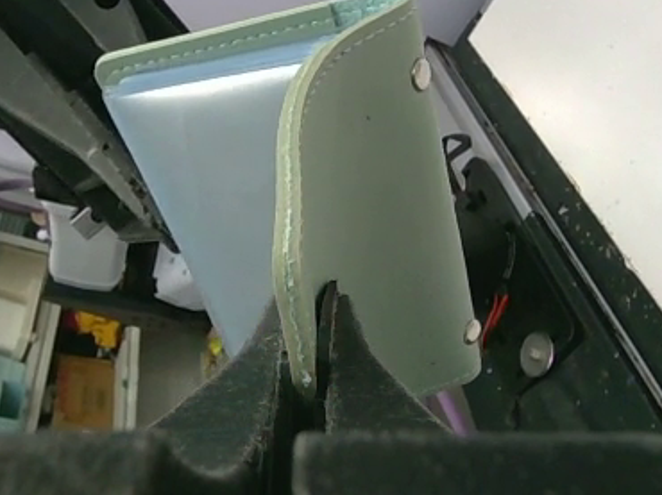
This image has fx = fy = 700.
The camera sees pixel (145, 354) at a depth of 2.622m.
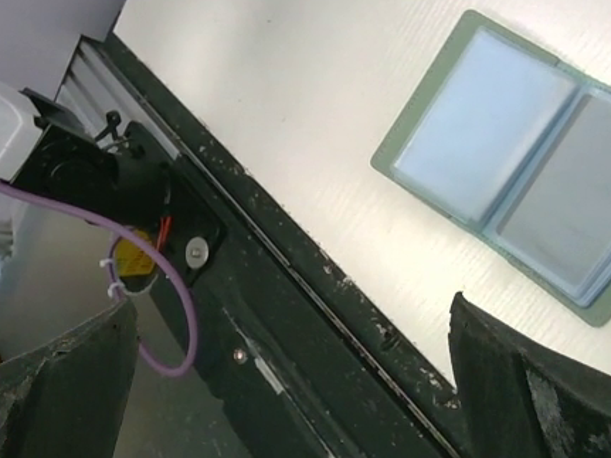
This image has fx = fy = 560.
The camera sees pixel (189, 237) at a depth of 0.495m.
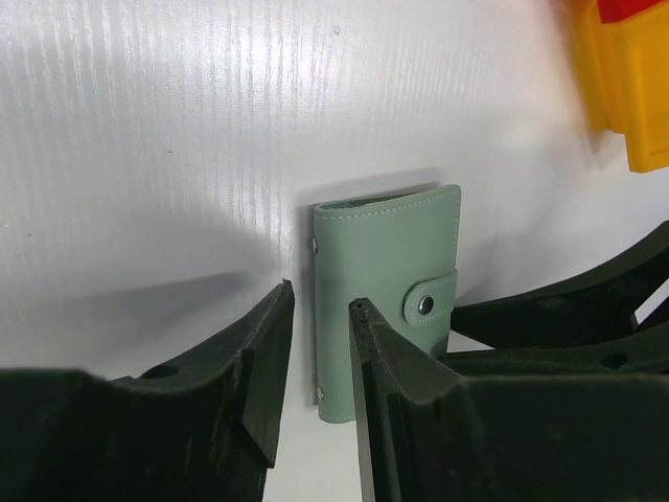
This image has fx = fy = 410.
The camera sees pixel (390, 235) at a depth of 0.159m.
